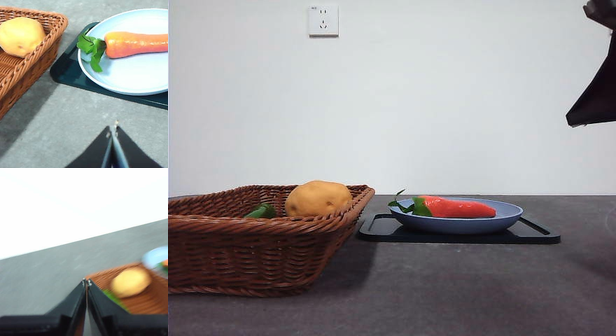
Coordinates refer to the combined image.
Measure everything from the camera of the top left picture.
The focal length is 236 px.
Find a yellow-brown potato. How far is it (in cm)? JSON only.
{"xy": [20, 35], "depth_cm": 36.3}
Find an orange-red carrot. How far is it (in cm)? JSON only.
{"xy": [150, 43], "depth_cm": 34.8}
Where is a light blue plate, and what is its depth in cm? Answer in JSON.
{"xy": [150, 76], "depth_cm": 33.4}
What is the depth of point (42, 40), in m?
0.372
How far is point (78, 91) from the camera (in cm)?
34.7
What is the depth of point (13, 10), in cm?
42.4
